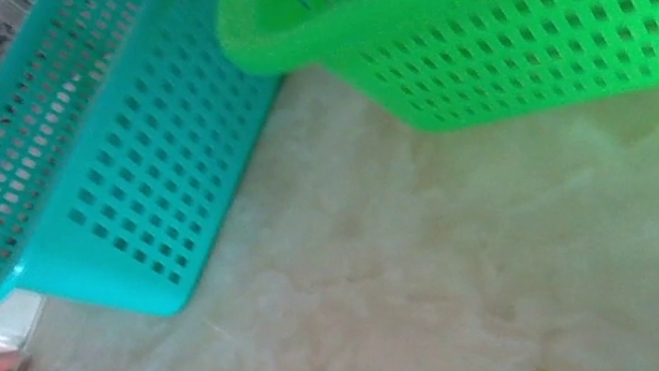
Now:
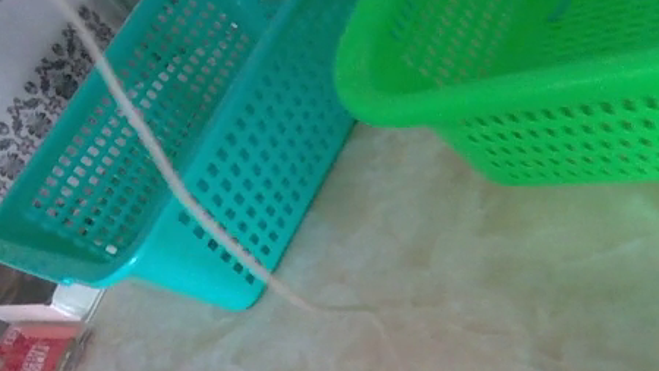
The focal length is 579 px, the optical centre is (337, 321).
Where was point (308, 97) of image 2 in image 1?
[212, 68]
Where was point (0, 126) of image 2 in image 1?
out of view
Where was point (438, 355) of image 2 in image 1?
[380, 334]
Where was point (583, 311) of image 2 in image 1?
[534, 260]
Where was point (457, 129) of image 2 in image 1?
[362, 69]
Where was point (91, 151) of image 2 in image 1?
[3, 166]
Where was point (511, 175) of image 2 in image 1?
[438, 118]
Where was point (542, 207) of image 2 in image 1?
[478, 151]
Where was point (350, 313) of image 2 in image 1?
[284, 300]
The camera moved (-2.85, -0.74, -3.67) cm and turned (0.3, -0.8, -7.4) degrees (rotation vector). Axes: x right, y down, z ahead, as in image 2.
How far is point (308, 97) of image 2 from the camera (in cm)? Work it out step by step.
In image 1: (212, 68)
Lens distortion: small
With the camera's turn undone = (212, 68) rotated by (-0.3, 0.8, 7.4) degrees = (254, 59)
Disparity in x = 254 - 308 = -54 px
Pixels from centre = 254 - 337 = -83 px
Depth = (focal length * move right - pixels from centre * move ahead) / disparity = (579 * (-2.85) - (-83) * (-3.67)) / (-54) = (-1650.15 - 304.61) / (-54) = -1954.76 / (-54) = 36.2 cm
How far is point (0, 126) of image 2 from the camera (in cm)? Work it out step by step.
In image 1: out of view, so can't triangulate
Estimated depth: about 63.9 cm
